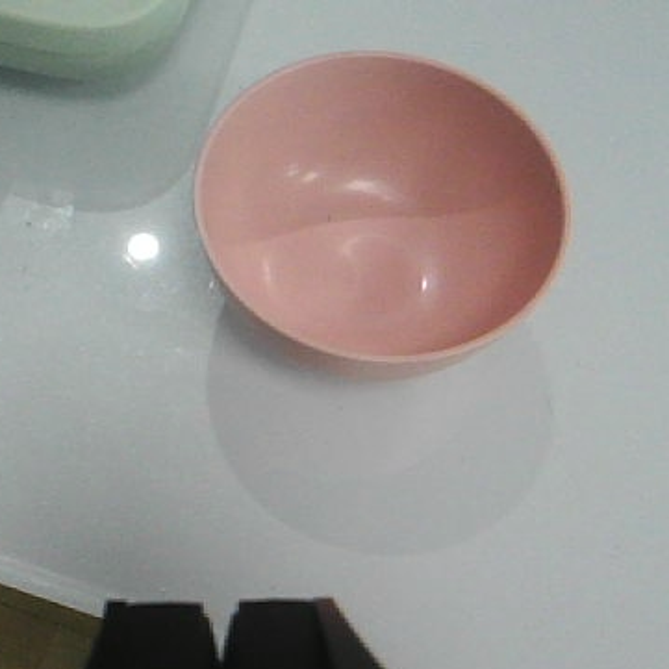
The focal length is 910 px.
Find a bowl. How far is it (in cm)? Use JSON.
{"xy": [380, 199], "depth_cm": 37.6}
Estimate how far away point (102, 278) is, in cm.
38.3
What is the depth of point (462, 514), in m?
0.344
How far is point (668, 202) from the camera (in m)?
0.399
